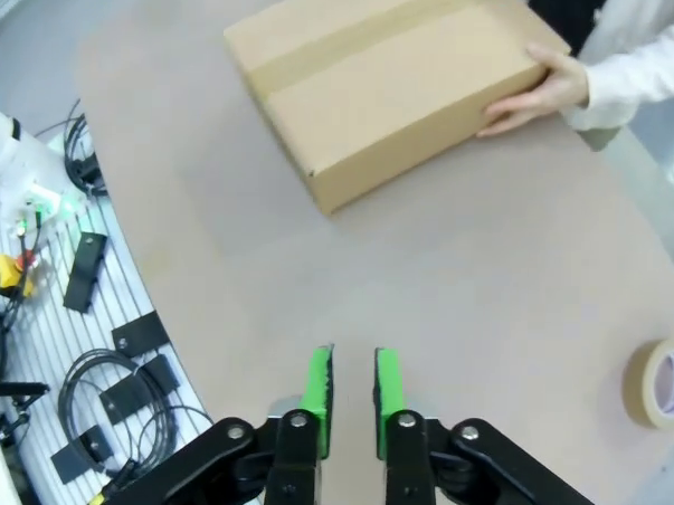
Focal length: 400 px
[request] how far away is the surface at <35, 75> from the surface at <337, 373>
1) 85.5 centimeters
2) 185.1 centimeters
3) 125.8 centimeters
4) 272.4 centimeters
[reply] 4
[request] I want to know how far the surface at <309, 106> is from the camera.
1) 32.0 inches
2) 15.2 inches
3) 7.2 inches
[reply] 2
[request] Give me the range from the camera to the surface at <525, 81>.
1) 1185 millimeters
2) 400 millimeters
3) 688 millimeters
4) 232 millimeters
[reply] 2
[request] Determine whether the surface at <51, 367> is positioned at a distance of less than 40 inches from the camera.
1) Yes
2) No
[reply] 1
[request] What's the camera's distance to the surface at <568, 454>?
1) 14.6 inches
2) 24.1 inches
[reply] 1
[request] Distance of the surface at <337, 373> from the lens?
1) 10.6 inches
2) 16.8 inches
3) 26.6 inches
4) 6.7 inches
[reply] 2
